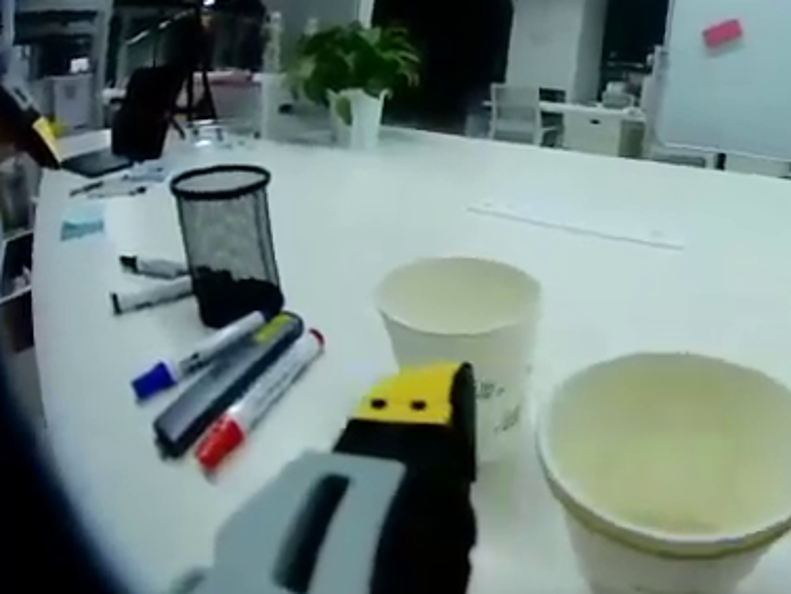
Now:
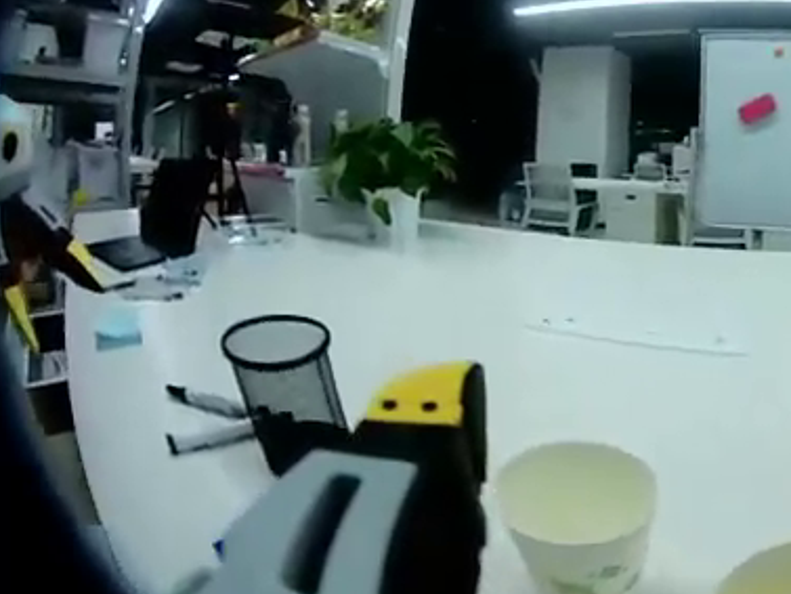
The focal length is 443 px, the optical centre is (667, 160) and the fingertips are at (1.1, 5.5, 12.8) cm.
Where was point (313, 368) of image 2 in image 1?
[250, 205]
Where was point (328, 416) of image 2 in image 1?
[261, 267]
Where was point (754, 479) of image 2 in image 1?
[673, 352]
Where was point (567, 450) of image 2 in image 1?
[465, 265]
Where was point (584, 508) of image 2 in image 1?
[464, 308]
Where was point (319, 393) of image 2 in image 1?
[253, 234]
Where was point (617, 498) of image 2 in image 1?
[500, 304]
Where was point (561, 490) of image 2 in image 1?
[447, 294]
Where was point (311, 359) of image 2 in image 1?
[248, 192]
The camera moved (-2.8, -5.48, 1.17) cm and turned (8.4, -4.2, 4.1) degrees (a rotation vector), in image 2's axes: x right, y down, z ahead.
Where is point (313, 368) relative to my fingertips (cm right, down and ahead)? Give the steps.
Match in image 1: (250, 205)
Lens distortion: too large to triangulate
Depth by eye ≈ 18.3 cm
Right of the camera ≈ -21.7 cm
Down from the camera ≈ 12.8 cm
Offset = (right, down, depth) - fingertips = (-21.7, 12.8, 18.3) - (1.1, 5.5, 12.8) = (-22.8, 7.3, 5.5) cm
Would the fingertips close on that exact spot? no
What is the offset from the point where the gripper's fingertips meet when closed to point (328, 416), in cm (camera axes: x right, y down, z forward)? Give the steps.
Match in image 1: (261, 267)
Lens distortion: too large to triangulate
Depth by eye ≈ 18.8 cm
Right of the camera ≈ -22.2 cm
Down from the camera ≈ 16.8 cm
Offset = (right, down, depth) - fingertips = (-22.2, 16.8, 18.8) - (1.1, 5.5, 12.8) = (-23.3, 11.3, 6.0) cm
Would the fingertips close on that exact spot? no
